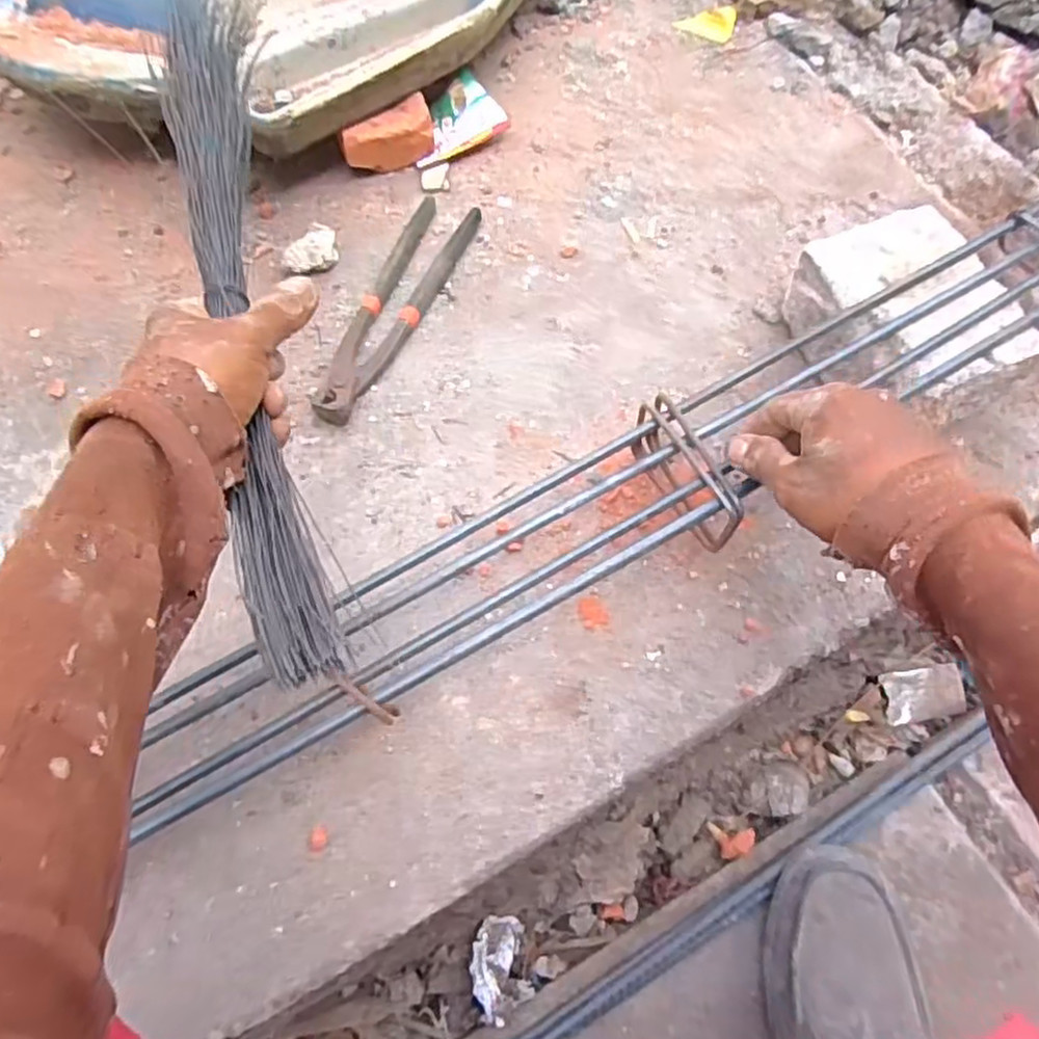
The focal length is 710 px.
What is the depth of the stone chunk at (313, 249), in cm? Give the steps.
Edge pixels: (281, 256), (339, 256)
Real size parallel to the image plane ≈ 4.7 cm
Size in the image = 339 − 281 = 58 px
Depth = focal length × real size ÷ size in the image = 710 × 4.7 ÷ 58 = 57.5 cm
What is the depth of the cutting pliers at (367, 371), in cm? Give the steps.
Edge pixels: (473, 207), (341, 426)
Real size parallel to the image plane ≈ 19.9 cm
Size in the image = √((473 − 341)² + (426 − 207)²) = 256 px
Depth = focal length × real size ÷ size in the image = 710 × 19.9 ÷ 256 = 55.2 cm
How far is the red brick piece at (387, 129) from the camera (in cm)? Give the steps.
Edge pixels: (346, 163), (432, 120)
Real size parallel to the image plane ≈ 8.2 cm
Size in the image = √((432 − 346)² + (163 − 120)²) = 96 px
Depth = focal length × real size ÷ size in the image = 710 × 8.2 ÷ 96 = 60.6 cm
